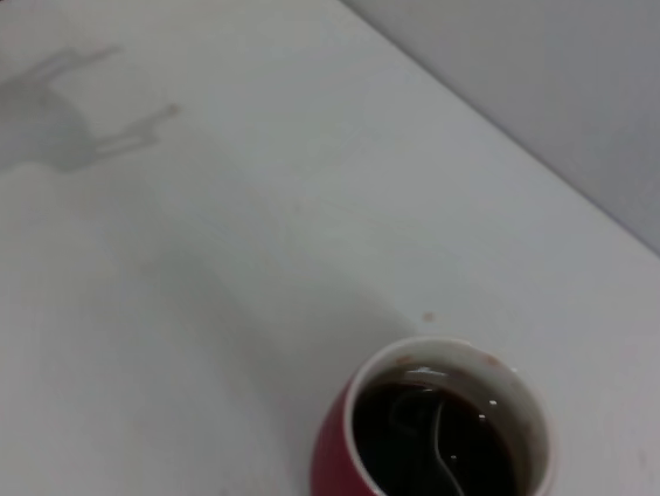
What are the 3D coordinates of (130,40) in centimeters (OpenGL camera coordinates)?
(-13.8, 14.3, -49.3)

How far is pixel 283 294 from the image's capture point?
389mm

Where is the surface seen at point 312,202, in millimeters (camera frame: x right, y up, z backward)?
(-11, 27, -430)

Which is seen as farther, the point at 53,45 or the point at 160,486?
the point at 53,45

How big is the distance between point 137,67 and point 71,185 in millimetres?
109

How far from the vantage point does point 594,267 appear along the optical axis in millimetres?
428

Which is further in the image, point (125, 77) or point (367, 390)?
point (125, 77)

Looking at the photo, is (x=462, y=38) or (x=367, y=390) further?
(x=462, y=38)

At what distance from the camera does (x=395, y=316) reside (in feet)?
1.277

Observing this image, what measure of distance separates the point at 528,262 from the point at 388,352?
0.178 m

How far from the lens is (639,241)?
44.2cm

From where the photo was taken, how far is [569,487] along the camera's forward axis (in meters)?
0.347

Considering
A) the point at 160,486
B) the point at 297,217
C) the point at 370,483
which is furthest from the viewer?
the point at 297,217

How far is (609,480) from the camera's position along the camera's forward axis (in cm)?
35.2

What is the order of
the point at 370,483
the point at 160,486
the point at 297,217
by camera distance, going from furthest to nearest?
the point at 297,217 > the point at 160,486 > the point at 370,483

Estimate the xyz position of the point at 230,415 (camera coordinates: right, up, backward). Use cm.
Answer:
(-4.8, -8.2, -34.4)

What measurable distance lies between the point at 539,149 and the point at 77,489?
337 mm

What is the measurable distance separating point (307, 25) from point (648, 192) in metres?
0.268

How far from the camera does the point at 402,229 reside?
42.6cm

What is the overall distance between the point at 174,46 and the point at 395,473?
33.3 centimetres

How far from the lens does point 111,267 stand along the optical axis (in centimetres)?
38.4

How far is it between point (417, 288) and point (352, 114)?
0.142 m

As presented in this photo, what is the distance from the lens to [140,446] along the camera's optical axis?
33.0 centimetres
